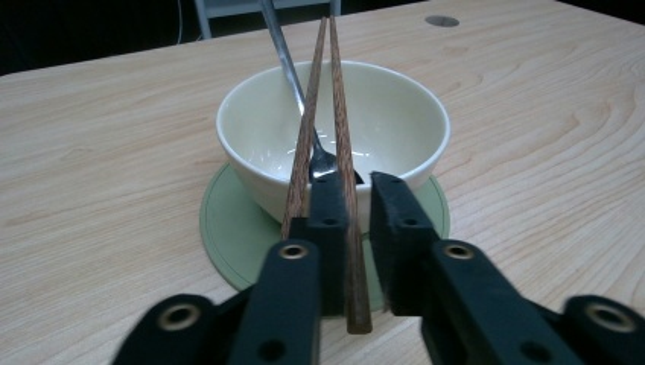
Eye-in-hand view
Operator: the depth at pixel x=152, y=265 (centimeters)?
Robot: The camera is 18.6 centimeters from pixel x=152, y=265.
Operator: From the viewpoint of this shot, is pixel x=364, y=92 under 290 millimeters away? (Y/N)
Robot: Y
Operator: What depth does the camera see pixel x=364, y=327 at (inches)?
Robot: 3.1 inches.
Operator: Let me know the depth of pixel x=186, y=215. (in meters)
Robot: Somewhere near 0.213 meters.
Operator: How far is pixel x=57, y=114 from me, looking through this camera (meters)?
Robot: 0.290 meters from the camera.
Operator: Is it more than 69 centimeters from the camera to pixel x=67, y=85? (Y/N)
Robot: N
